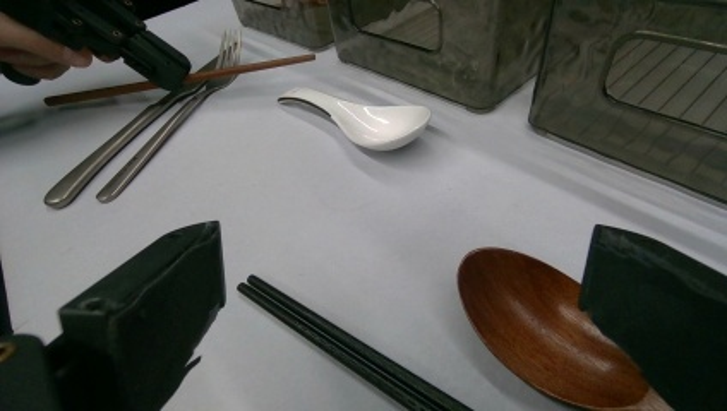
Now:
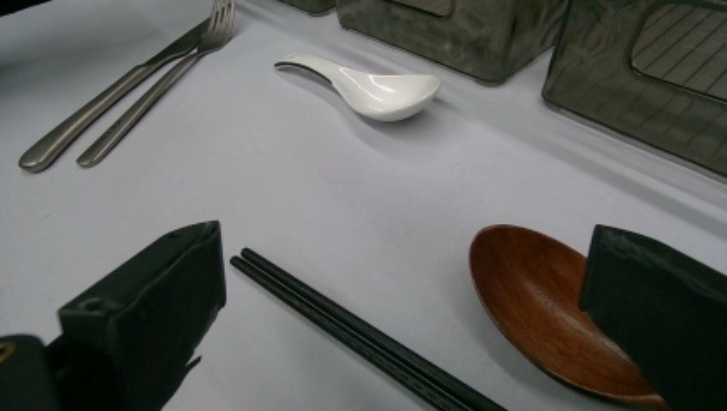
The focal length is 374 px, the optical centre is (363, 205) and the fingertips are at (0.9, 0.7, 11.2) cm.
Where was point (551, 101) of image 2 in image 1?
[538, 127]
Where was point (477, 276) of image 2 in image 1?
[465, 297]
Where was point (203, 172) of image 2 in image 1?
[212, 204]
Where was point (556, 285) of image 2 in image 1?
[541, 303]
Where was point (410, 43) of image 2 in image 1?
[404, 75]
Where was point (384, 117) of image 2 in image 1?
[380, 147]
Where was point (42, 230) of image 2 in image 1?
[64, 262]
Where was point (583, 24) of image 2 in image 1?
[561, 56]
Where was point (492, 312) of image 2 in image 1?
[480, 331]
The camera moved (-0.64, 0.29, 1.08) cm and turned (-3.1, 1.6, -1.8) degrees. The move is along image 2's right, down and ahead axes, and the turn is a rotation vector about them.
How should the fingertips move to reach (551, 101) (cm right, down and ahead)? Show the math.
Match in image 1: (538, 127)
Lens distortion: small
With the camera's turn undone = (538, 127) rotated by (3.1, -1.6, 1.8) degrees = (530, 112)
Disparity in x = 530 − 551 = -21 px
Pixels from centre = 530 − 363 = 167 px
Depth = (focal length × move right − pixels from centre × move ahead) ÷ disparity = (374 × (-0.64) − 167 × 1.08) ÷ (-21) = (-239.36 − 180.36) ÷ (-21) = -419.72 ÷ (-21) = 20.0 cm
Right of the camera = (x − centre x) × depth ÷ focal length = (551 − 363) × 20.0 ÷ 374 = 10.1 cm
Down from the camera = (y − centre y) × depth ÷ focal length = (101 − 205) × 20.0 ÷ 374 = -5.6 cm
From the fingertips = (right, down, depth) − fingertips = (10.1, -5.6, 20.0) − (0.9, 0.7, 11.2) = (9.2, -6.3, 8.8) cm
Between the fingers? no
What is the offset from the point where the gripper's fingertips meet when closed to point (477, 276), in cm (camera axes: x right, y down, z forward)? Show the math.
Match in image 1: (465, 297)
Lens distortion: small
With the camera's turn undone = (465, 297) rotated by (3.1, -1.6, 1.8) degrees = (450, 278)
Disparity in x = 450 − 477 = -27 px
Pixels from centre = 450 − 363 = 87 px
Depth = (focal length × move right − pixels from centre × move ahead) ÷ disparity = (374 × (-0.64) − 87 × 1.08) ÷ (-27) = (-239.36 − 93.96) ÷ (-27) = -333.32 ÷ (-27) = 12.3 cm
Right of the camera = (x − centre x) × depth ÷ focal length = (477 − 363) × 12.3 ÷ 374 = 3.7 cm
Down from the camera = (y − centre y) × depth ÷ focal length = (276 − 205) × 12.3 ÷ 374 = 2.3 cm
From the fingertips = (right, down, depth) − fingertips = (3.7, 2.3, 12.3) − (0.9, 0.7, 11.2) = (2.8, 1.6, 1.1) cm
Between the fingers? no
